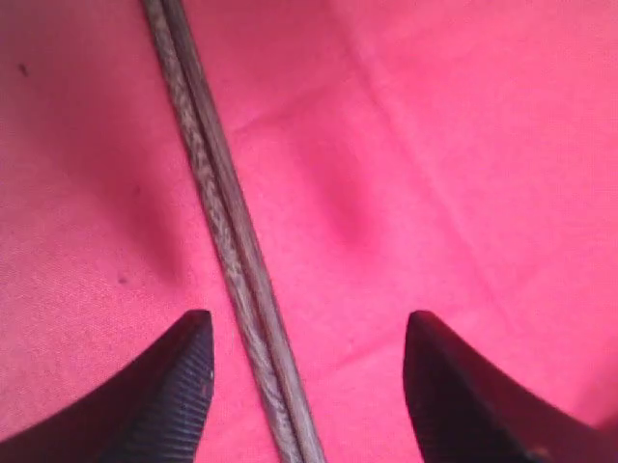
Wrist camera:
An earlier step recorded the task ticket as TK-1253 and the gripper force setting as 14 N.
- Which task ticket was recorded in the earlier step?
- TK-1253
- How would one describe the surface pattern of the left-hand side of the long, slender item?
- Mottled and speckled
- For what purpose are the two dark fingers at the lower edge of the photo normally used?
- Gripping objects
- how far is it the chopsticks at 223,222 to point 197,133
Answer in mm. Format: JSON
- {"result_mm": 25}
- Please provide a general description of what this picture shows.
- The picture shows two long, thin, brownish-grey strips lying side by side on a bright pink surface, with two dark gripper fingers at the lower edge.
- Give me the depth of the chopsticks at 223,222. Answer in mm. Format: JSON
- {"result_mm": 130}
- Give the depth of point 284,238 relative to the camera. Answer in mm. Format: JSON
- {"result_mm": 133}
